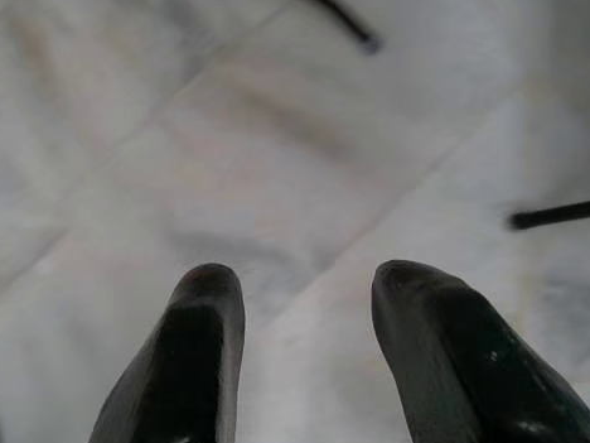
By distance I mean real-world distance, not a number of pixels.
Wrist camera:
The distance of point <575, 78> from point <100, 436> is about 992 millimetres.
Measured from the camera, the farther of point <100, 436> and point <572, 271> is point <572, 271>.
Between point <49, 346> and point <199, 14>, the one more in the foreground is point <49, 346>.
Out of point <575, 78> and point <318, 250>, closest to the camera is point <318, 250>.
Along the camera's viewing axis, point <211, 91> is 788 millimetres out.
